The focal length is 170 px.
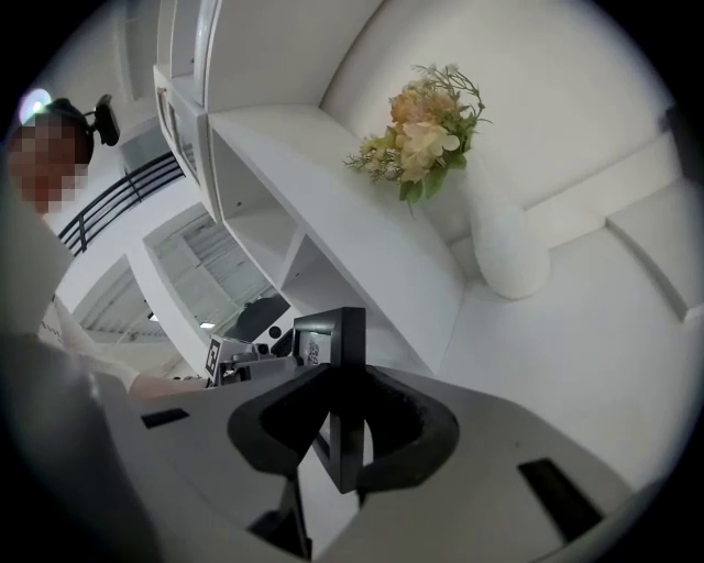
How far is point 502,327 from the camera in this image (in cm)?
17.0

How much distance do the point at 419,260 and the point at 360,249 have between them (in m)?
0.105

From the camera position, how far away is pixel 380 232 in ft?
0.685

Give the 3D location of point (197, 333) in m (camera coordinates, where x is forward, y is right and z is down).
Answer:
(1.007, -1.189, 0.394)

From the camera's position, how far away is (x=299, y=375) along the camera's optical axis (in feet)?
0.284

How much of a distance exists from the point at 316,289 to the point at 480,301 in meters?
0.361

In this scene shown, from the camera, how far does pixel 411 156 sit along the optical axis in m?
0.155

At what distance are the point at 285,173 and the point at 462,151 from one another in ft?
0.660

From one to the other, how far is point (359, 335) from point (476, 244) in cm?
21.3

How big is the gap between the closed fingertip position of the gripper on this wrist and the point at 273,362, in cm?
10.6

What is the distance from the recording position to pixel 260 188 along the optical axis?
369mm

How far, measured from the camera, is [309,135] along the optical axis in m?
0.205

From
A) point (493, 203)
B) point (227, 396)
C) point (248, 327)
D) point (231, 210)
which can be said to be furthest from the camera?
point (248, 327)

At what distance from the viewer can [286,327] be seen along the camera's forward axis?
704 mm

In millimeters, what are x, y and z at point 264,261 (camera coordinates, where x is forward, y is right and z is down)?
(387, -211, -56)

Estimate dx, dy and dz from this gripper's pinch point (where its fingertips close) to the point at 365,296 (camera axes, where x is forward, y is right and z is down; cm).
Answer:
(7.2, 2.5, -3.9)

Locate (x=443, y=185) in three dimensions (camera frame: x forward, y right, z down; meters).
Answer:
(0.244, 0.166, -0.173)

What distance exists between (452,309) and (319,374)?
24.7cm

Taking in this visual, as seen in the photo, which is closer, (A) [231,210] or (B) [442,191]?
(B) [442,191]

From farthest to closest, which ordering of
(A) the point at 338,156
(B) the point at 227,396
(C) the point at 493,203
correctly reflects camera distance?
(A) the point at 338,156 → (C) the point at 493,203 → (B) the point at 227,396

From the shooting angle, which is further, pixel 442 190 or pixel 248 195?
pixel 248 195

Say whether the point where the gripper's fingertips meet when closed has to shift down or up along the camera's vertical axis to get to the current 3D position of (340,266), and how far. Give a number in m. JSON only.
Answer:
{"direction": "up", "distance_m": 0.071}

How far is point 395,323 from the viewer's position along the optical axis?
0.180 m

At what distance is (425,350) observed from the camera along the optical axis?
193 millimetres

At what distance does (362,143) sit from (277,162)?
19.9 cm

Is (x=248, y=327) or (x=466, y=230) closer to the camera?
(x=466, y=230)

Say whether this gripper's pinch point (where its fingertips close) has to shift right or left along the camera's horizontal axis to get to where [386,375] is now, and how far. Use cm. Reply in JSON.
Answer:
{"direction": "right", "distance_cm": 2.9}
